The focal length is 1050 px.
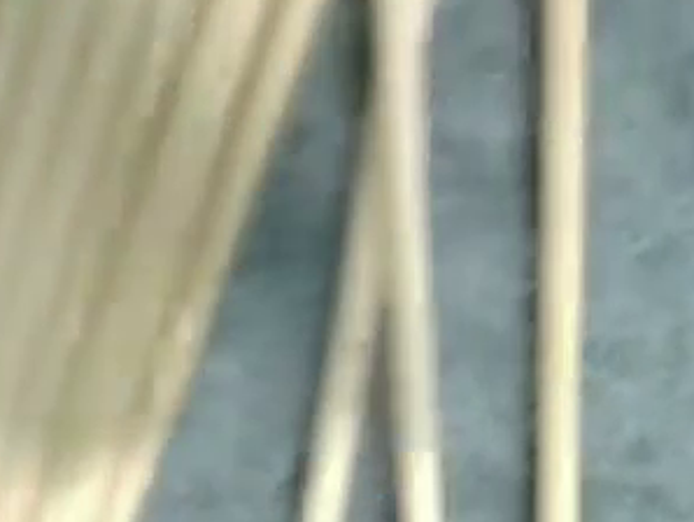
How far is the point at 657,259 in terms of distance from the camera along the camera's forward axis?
0.163 m

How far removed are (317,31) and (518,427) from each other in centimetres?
6.6

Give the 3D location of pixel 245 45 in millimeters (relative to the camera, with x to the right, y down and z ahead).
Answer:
(-14, -30, 151)

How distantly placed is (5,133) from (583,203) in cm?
8.4

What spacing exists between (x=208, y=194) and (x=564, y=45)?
5.7 centimetres

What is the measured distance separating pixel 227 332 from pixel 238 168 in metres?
0.024

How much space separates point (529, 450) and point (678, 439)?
0.080 ft

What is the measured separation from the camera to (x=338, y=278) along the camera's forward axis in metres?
0.156

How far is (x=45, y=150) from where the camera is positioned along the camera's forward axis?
145mm

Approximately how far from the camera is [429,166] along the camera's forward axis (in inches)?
6.22

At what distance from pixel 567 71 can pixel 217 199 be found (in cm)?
5.5

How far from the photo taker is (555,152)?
0.160 metres

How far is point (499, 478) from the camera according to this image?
0.526ft

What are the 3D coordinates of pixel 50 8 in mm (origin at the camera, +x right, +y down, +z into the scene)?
(-40, -33, 144)

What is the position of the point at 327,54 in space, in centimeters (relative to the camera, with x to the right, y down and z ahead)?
(-0.3, -2.9, 15.6)

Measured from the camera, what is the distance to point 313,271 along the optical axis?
156 millimetres

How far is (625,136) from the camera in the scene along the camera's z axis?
0.162 m

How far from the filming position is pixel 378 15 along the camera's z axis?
0.154 meters
